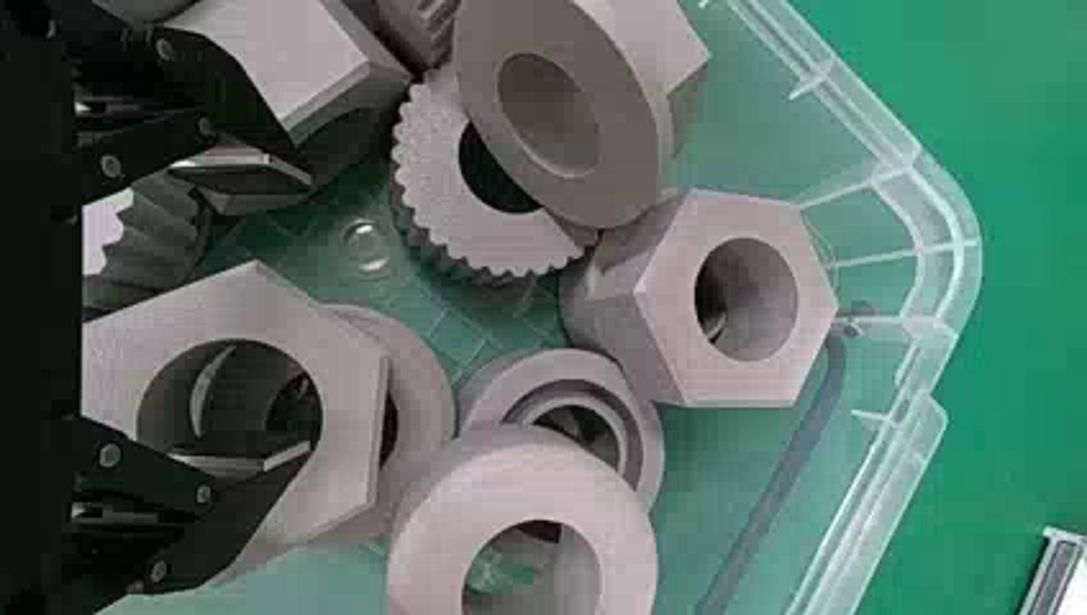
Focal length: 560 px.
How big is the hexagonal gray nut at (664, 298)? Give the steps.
Physical size ≈ 12.1 cm
Edge pixels: (565, 298), (834, 298)
Size in pixels = 834 − 565 = 269 px
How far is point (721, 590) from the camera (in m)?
0.205
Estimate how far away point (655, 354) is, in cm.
21.8
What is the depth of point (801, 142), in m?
0.223
